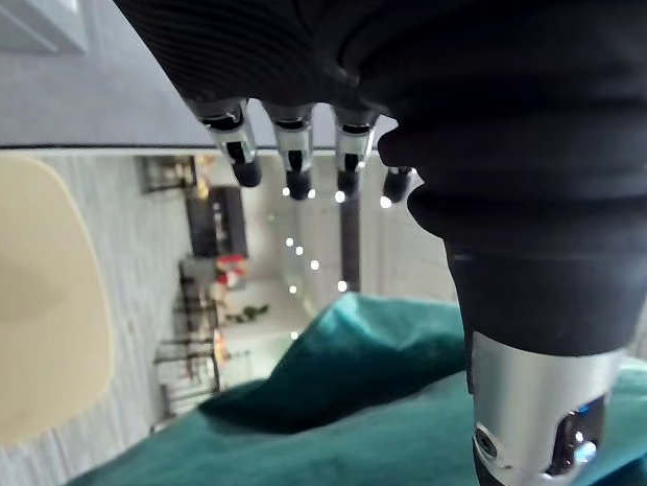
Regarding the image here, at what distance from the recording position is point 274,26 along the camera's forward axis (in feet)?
0.255

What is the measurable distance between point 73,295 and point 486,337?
20.77 inches

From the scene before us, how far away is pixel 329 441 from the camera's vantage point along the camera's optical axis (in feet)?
0.433

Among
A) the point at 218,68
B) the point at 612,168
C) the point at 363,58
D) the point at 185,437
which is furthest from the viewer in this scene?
the point at 185,437

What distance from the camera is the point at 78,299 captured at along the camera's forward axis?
0.441 m

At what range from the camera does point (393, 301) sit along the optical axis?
20.4 centimetres

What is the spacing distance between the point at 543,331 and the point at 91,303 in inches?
21.46

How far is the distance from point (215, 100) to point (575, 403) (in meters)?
0.140

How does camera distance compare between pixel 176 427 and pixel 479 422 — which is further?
pixel 176 427

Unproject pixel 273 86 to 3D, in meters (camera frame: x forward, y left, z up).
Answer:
(0.114, 0.018, 0.055)

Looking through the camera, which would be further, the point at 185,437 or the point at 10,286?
the point at 10,286

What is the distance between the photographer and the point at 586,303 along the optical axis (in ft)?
0.179

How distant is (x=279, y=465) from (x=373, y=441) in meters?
0.039

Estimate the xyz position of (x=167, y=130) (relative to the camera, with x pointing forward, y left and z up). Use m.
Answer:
(0.466, 0.226, 0.163)

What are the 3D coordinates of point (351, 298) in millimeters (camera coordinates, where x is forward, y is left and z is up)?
(196, -17, -35)

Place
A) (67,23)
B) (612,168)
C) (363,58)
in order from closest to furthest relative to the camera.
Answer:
(612,168)
(363,58)
(67,23)

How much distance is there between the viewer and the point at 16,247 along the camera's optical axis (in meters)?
0.384

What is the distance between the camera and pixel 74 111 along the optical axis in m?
0.426

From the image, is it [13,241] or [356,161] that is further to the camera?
[13,241]

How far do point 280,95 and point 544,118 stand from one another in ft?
0.323

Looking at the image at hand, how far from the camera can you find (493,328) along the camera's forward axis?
0.231 ft

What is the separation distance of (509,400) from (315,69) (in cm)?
10.9

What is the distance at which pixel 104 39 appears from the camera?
1.392 feet
